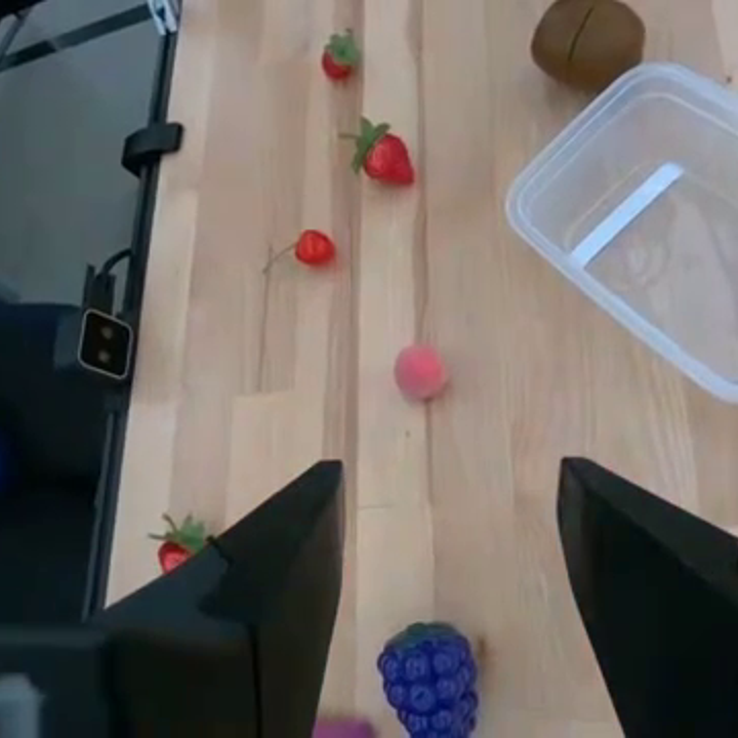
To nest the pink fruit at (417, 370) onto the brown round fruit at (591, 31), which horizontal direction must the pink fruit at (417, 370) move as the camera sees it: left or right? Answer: right
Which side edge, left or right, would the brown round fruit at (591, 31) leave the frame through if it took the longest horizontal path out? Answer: left
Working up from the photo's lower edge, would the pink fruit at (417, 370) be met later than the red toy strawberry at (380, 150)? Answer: no
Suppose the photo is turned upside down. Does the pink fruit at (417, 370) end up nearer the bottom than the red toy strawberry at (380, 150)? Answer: no
